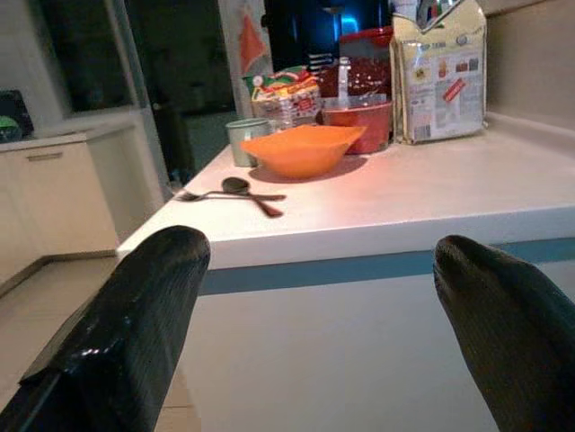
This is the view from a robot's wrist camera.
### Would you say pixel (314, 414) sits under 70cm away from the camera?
Yes

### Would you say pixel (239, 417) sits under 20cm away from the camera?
No

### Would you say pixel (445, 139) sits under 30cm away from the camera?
No

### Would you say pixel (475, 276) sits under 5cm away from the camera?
No

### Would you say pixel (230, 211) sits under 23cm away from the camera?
No

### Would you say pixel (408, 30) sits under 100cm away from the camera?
Yes

